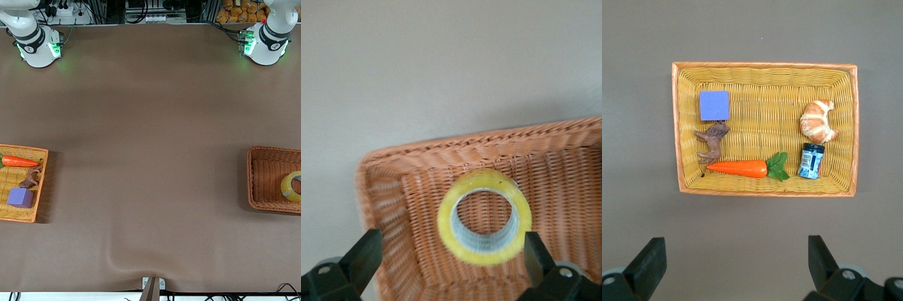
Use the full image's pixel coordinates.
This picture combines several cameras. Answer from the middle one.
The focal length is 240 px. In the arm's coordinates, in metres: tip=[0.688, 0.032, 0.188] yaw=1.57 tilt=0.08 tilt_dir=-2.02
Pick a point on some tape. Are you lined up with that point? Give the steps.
Tape: at (480, 252)
Going straight down, the gripper lands at: (472, 190)
Offset right in the image ≈ 0.012 m
Offset up in the image ≈ -0.067 m
Image right, in the arm's axes = (cos(yaw), sin(yaw)) = (cos(1.57), sin(1.57)) = (0.001, 1.000)
Image up, in the arm's axes = (-sin(yaw), cos(yaw)) = (-1.000, 0.001)
Move = offset right * image right + offset up * image up = 0.012 * (0.001, 1.000) + (-0.067) * (-1.000, 0.001) = (0.067, 0.012) m
New position = tip + move = (0.688, 0.032) + (0.067, 0.012) = (0.755, 0.044) m
Length of the move = sqrt(0.067^2 + 0.012^2) = 0.068 m
Lined up (within 0.02 m)? 0.068 >= 0.02, so no
